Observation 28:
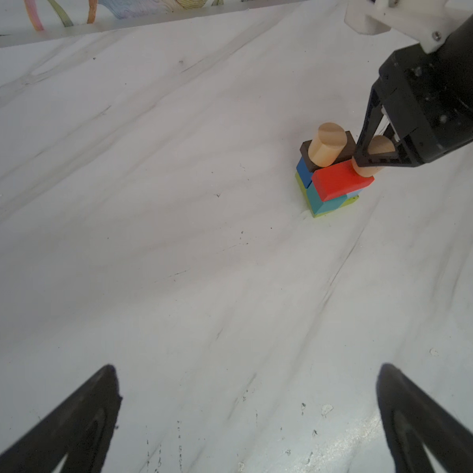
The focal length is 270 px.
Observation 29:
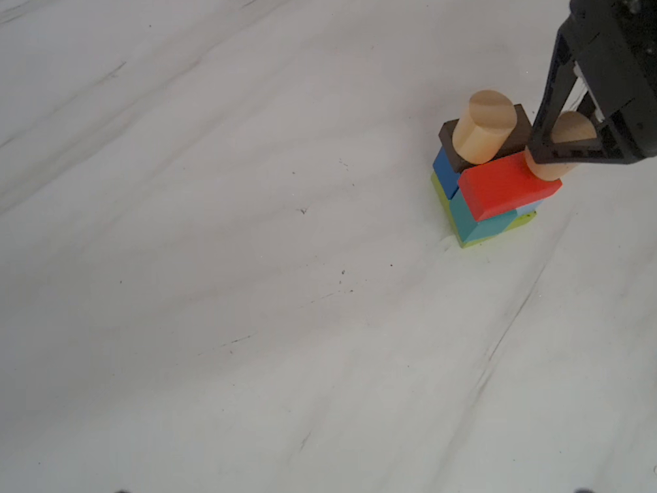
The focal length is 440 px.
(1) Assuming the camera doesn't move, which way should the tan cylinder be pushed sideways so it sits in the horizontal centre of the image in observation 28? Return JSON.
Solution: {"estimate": "left"}
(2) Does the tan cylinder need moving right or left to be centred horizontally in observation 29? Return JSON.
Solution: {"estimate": "left"}
